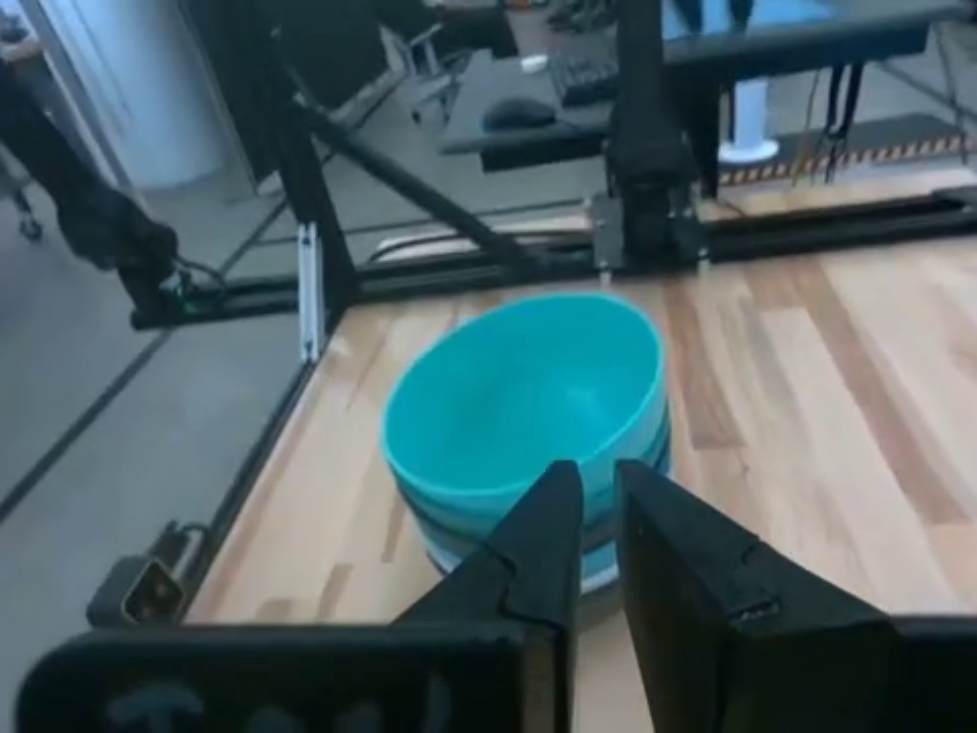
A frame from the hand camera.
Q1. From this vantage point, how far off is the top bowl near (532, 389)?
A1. 39.6 centimeters

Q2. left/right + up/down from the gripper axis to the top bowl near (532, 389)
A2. 1.1 centimeters to the left and 9.5 centimeters down

